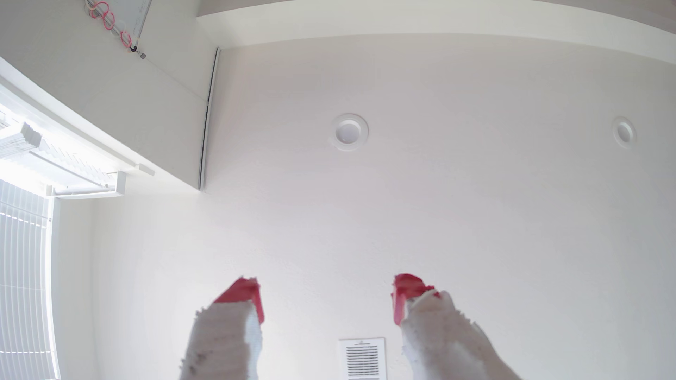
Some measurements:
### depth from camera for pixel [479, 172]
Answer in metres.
1.143

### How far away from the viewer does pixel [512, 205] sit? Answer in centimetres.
111.3

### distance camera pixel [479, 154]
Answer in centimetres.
115.5

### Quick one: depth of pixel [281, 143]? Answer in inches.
48.3

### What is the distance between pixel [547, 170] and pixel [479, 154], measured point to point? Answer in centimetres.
20.9

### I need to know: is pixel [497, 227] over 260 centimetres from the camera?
no

